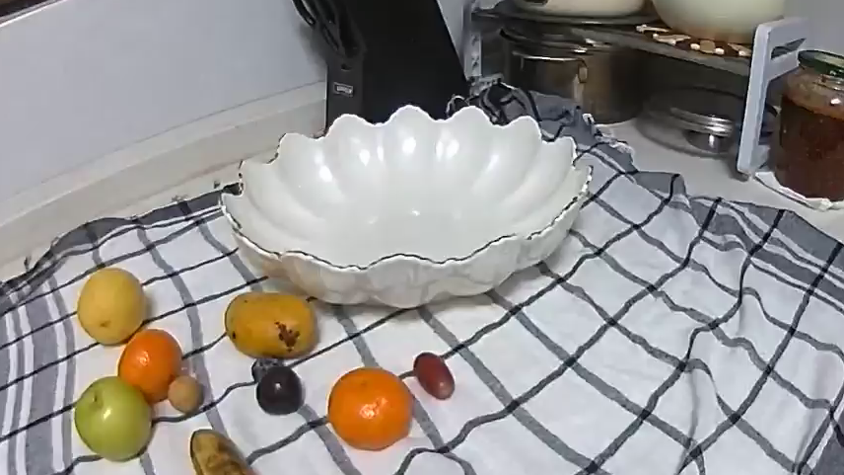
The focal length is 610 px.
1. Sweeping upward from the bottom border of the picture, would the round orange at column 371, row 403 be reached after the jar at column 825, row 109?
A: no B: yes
A
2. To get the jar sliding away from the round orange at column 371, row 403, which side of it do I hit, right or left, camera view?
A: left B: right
A
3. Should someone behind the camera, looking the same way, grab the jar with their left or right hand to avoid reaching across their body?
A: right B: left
A
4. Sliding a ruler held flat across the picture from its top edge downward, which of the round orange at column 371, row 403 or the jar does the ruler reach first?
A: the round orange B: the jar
B
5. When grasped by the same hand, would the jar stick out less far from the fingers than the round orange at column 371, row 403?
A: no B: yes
A
